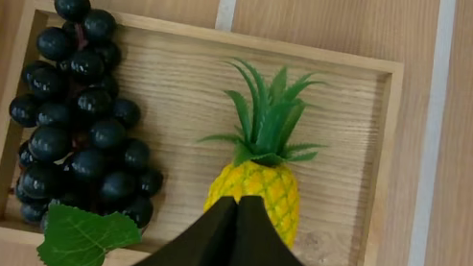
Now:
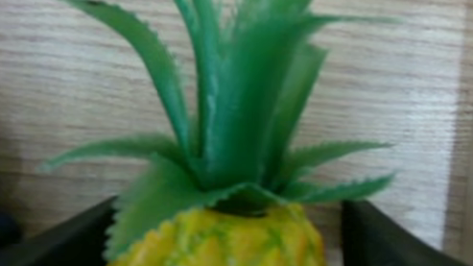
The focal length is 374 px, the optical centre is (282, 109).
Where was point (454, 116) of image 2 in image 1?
[368, 133]
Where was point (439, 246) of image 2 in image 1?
[358, 194]
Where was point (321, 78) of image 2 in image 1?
[306, 113]
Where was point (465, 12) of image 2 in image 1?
[376, 84]
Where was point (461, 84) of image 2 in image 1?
[372, 118]
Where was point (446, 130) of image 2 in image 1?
[364, 139]
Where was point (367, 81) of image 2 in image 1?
[327, 114]
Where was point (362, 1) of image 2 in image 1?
[326, 76]
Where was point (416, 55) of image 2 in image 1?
[351, 103]
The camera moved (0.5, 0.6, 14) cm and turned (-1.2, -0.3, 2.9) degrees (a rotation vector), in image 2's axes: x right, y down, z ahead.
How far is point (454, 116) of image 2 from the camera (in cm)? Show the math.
Match in image 1: (368, 133)
Lens distortion: small
Corrected for the turn = (368, 133) rotated by (1.2, 0.3, -2.9) degrees = (371, 121)
Parallax in x = 371 - 454 = -83 px
Pixels from centre = 371 - 282 = 89 px
Depth = (focal length · move right - pixels from centre · move ahead) / parallax = (374 · 0.5 - 89 · 14) / (-83) = (187 - 1246) / (-83) = -1059 / (-83) = 12.8 cm
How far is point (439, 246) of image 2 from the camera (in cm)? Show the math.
Match in image 1: (358, 194)
Lens distortion: small
Corrected for the turn = (358, 194) rotated by (1.2, 0.3, -2.9) degrees = (364, 182)
Parallax in x = 364 - 439 = -75 px
Pixels from centre = 364 - 282 = 82 px
Depth = (focal length · move right - pixels from centre · move ahead) / parallax = (374 · 0.5 - 82 · 14) / (-75) = (187 - 1148) / (-75) = -961 / (-75) = 12.8 cm
